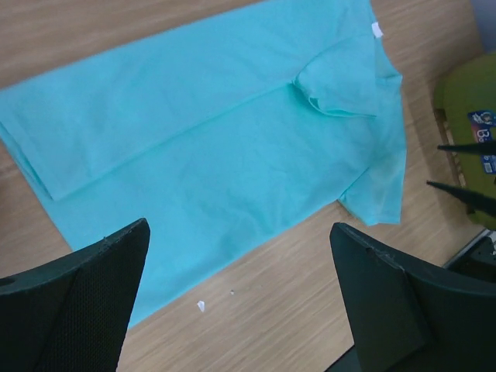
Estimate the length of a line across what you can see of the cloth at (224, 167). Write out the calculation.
Real size ≈ 31.9 cm
Edges: (171, 30), (255, 247)
Size in the image = √((255 − 171)² + (247 − 30)²) = 233 px
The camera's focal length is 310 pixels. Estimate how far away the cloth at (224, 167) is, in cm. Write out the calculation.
Distance = focal length × real size / size in the image = 310 × 31.9 / 233 = 42.4 cm
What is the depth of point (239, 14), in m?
0.432
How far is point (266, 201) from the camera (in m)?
0.456
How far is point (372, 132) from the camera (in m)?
0.529
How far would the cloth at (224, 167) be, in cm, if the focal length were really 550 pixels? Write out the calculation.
Distance = focal length × real size / size in the image = 550 × 31.9 / 233 = 75.3 cm
